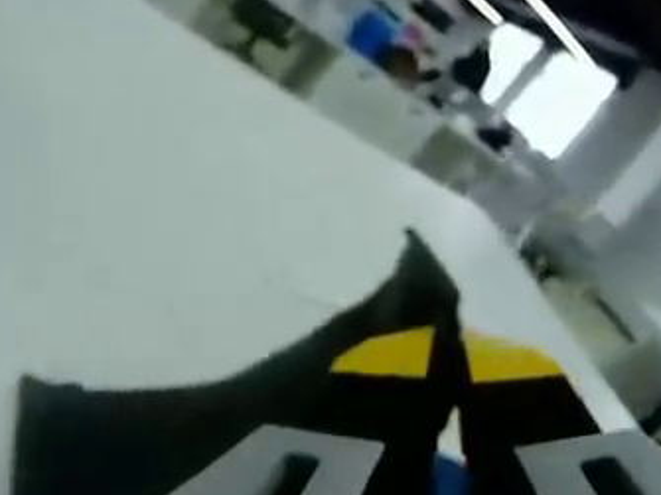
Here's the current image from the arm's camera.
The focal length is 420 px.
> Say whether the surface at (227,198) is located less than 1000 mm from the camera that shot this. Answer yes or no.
Yes
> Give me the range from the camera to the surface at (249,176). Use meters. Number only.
0.57
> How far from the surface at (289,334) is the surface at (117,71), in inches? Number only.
17
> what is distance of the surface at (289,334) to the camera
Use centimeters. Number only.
41
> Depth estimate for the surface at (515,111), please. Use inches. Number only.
255
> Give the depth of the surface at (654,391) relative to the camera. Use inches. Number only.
64
